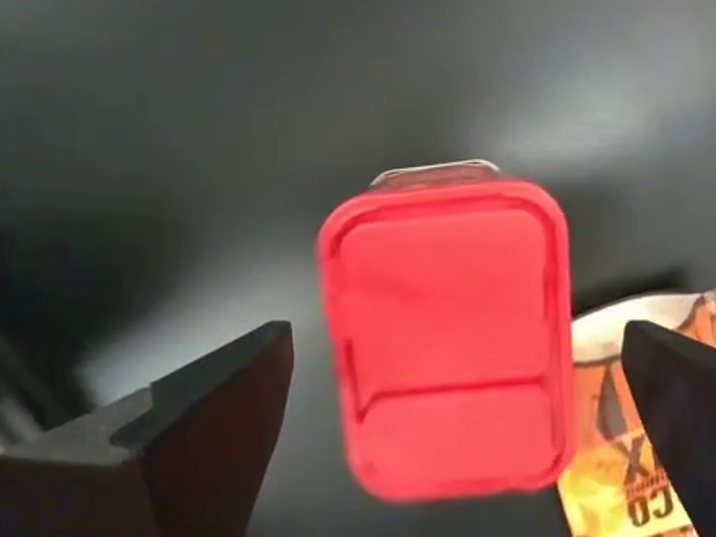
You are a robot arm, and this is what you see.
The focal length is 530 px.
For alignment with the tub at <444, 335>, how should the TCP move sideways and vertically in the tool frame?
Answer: Approximately 4 mm left and 5 mm up.
